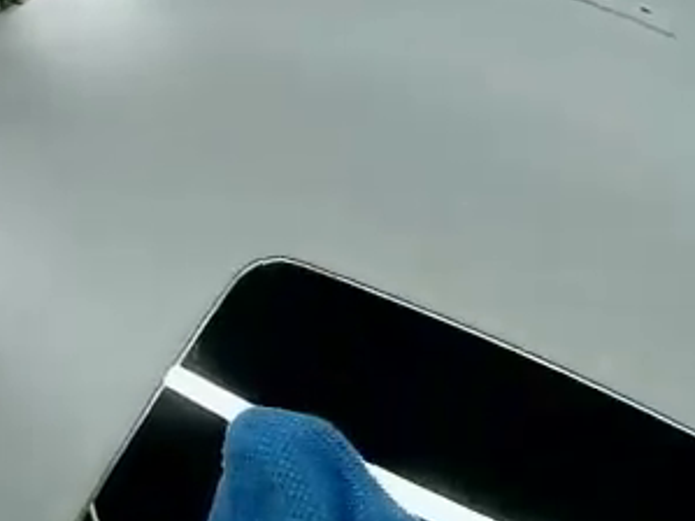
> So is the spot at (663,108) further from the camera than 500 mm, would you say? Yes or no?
no
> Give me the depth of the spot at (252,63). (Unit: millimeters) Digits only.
284
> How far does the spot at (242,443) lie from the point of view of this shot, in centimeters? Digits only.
12.6
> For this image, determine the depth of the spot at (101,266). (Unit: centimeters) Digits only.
19.7
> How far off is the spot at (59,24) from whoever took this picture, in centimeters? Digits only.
39.9
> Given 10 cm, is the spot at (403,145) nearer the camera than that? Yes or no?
no
